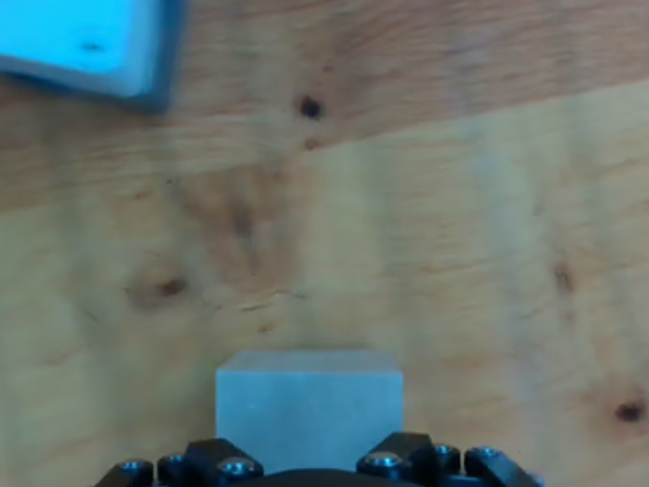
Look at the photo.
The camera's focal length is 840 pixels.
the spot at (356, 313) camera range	33 cm
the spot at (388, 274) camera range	33 cm
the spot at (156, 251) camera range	33 cm
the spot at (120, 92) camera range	28 cm
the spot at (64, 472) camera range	33 cm
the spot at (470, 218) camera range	33 cm
